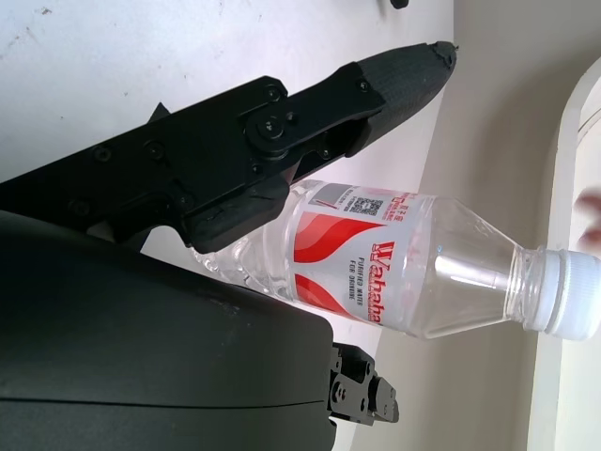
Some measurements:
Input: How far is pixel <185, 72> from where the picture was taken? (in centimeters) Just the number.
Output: 16.6
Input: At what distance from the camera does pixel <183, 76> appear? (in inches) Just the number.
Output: 6.5
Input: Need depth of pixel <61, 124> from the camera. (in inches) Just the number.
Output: 4.8
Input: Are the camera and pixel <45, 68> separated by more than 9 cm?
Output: Yes.
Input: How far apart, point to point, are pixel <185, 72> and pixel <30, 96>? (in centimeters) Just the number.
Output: 6.9
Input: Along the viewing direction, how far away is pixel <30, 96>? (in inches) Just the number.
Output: 4.4
